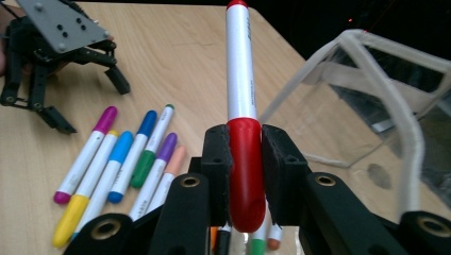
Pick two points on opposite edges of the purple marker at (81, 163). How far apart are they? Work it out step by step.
Actual size ≈ 13.0 cm
Edge pixels: (58, 203), (115, 107)
Size in pixels = √((115 − 58)² + (203 − 107)²) = 112 px
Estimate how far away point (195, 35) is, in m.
0.499
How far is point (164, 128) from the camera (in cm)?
31.8
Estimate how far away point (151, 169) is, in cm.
27.9
